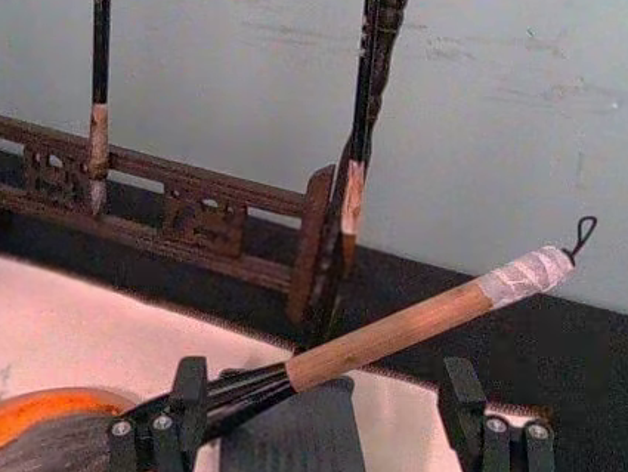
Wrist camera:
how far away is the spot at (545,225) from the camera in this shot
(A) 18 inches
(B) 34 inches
(A) 18 inches
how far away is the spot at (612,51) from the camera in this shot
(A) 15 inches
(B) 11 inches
(A) 15 inches
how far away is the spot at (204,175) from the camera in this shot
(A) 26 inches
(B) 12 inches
(B) 12 inches
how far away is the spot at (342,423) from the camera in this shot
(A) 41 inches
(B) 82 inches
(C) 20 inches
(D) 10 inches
(D) 10 inches
